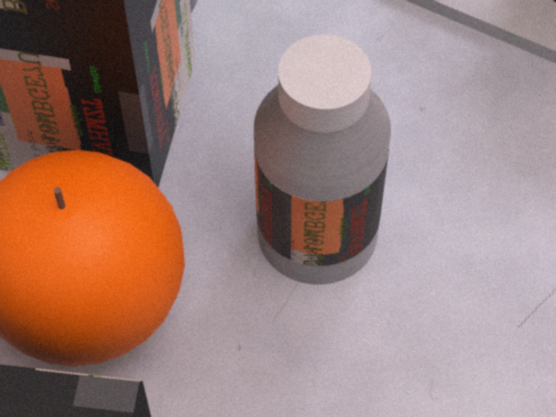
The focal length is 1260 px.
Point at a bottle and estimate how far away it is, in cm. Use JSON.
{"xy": [321, 162], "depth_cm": 41.5}
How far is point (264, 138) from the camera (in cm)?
42.4
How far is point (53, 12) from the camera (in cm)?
41.2
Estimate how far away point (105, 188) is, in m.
0.423
